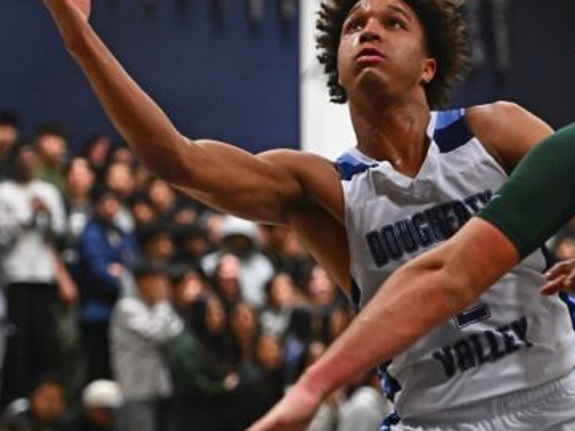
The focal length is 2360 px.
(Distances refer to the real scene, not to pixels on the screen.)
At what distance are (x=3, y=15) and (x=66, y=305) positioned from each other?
16.6 feet

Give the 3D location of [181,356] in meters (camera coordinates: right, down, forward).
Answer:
(-0.77, 1.02, 17.11)

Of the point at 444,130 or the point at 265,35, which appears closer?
the point at 444,130

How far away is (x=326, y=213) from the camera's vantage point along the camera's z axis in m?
6.29

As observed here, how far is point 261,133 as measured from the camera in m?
24.7

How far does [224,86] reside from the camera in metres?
24.4

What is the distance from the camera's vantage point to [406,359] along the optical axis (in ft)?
19.9

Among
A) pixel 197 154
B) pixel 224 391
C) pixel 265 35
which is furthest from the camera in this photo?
pixel 265 35

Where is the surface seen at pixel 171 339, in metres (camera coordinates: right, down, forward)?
(-0.84, 0.90, 17.27)

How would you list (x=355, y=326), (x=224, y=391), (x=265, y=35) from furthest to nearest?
(x=265, y=35) > (x=224, y=391) > (x=355, y=326)

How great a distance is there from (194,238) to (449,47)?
1232cm

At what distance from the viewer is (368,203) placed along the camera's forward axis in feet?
20.2

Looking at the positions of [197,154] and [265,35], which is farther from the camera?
[265,35]

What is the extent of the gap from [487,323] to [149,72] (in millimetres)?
17876

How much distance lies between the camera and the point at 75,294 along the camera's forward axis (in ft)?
60.0

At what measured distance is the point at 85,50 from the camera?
5908 millimetres

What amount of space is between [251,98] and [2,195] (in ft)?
23.5

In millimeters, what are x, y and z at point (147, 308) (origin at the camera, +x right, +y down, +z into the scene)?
(-1029, 689, 17448)

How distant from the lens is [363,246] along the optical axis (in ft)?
20.1

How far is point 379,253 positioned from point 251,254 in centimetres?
1326

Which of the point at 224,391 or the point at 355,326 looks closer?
the point at 355,326

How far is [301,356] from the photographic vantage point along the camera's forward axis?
57.6ft

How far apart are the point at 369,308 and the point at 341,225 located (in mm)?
2095
